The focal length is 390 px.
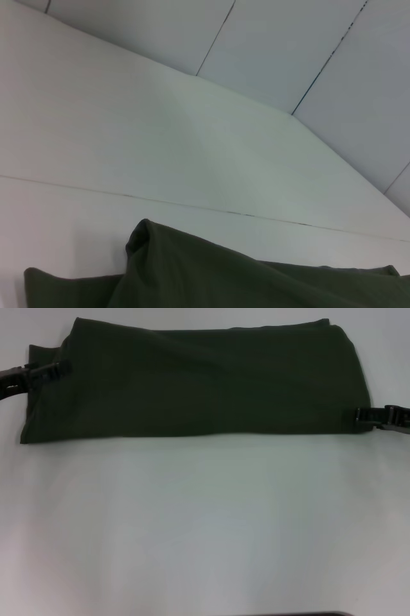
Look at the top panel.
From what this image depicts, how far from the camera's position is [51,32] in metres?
0.74

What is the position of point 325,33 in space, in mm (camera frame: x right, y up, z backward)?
(361, 359, -1138)

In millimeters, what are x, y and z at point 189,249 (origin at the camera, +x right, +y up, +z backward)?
(-11, -89, -377)

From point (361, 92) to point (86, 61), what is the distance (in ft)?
2.52

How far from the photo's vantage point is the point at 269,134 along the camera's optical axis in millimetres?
909

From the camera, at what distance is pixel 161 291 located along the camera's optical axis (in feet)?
1.02

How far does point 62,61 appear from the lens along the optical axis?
2.096ft

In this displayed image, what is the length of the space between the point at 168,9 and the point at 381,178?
685 millimetres

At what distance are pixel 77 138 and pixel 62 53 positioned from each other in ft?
0.95

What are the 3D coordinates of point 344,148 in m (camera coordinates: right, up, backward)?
(0.409, 0.023, -1.120)

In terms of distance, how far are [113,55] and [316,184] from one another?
0.49 m

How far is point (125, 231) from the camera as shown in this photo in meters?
0.35

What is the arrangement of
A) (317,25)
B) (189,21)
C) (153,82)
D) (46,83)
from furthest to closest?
(317,25), (189,21), (153,82), (46,83)

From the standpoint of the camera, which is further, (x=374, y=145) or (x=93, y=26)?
(x=374, y=145)

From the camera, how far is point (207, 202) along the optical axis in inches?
18.77

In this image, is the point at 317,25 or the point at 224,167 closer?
the point at 224,167

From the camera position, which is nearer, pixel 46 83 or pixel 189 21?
pixel 46 83

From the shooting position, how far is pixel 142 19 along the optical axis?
90.1 cm

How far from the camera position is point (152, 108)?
2.177 ft

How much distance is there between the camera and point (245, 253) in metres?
0.42

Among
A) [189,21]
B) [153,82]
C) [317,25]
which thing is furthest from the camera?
[317,25]

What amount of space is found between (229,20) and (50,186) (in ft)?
2.51

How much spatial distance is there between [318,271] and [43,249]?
316mm
